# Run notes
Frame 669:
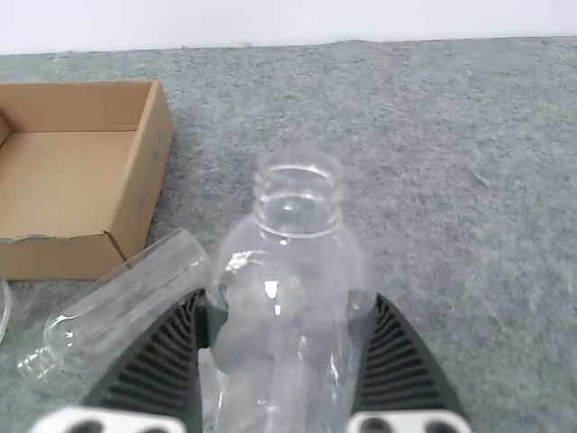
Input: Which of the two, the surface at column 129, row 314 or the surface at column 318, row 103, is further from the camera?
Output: The surface at column 318, row 103.
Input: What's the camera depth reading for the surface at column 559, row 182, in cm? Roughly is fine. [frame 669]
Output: 33 cm.
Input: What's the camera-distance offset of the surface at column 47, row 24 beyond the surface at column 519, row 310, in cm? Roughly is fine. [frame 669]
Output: 18 cm.
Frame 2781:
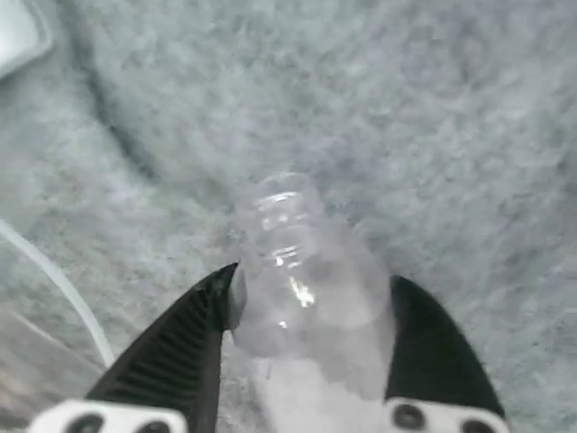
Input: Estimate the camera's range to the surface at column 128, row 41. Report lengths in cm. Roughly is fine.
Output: 11 cm.
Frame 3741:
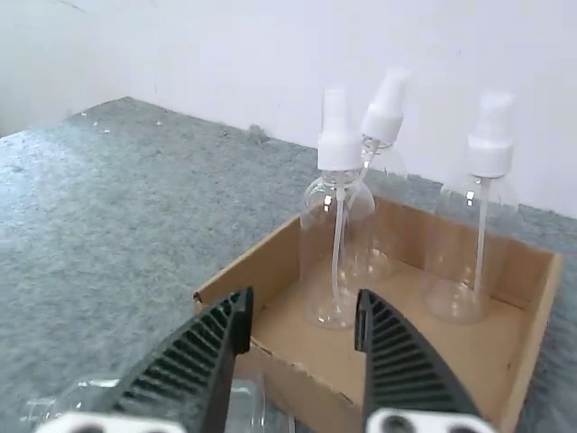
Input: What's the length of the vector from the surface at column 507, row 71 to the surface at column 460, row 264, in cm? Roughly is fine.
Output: 24 cm.
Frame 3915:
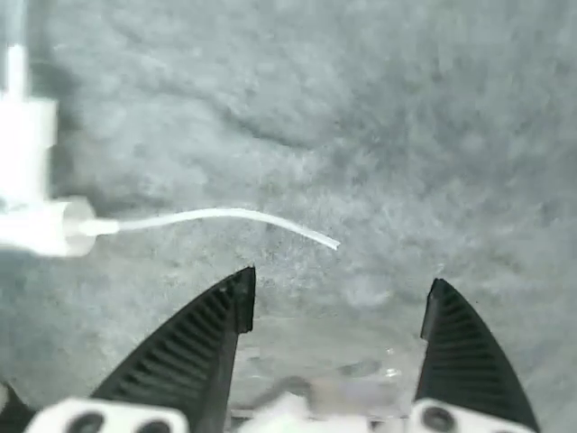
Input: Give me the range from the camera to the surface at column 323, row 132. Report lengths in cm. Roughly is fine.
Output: 17 cm.
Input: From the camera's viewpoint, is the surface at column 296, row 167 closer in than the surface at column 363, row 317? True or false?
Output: True.
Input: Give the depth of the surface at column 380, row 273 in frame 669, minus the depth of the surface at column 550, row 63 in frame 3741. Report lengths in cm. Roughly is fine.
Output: -11 cm.
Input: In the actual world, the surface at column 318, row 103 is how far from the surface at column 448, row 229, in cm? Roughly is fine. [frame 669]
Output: 19 cm.
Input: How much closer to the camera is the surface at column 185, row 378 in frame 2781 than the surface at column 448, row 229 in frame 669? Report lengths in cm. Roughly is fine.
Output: 21 cm.
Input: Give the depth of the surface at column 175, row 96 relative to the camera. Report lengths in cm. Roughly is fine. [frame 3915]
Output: 17 cm.
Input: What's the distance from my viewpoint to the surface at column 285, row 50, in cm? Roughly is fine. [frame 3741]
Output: 53 cm.
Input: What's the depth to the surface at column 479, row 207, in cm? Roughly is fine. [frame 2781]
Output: 12 cm.
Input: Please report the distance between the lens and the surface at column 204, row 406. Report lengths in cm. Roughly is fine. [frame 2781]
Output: 9 cm.
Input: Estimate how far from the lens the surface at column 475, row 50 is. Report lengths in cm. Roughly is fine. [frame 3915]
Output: 16 cm.
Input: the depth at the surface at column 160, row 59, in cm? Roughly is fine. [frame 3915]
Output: 16 cm.
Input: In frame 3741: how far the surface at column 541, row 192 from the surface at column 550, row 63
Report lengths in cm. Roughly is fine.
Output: 13 cm.
